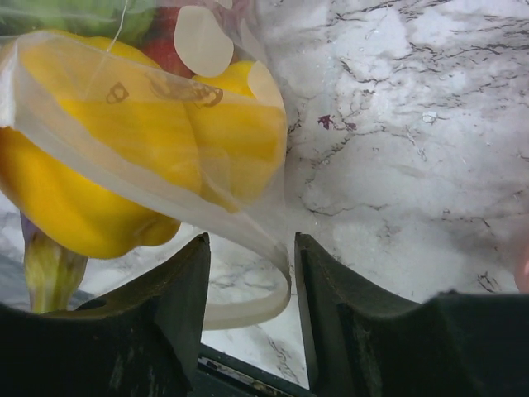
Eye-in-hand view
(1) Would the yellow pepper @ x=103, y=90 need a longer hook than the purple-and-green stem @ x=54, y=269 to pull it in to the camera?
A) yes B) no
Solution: B
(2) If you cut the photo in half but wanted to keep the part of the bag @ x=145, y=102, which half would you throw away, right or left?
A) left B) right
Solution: B
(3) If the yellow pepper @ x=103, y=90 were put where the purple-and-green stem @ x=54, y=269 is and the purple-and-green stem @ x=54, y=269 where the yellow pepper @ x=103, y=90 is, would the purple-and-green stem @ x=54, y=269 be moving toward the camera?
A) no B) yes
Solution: B
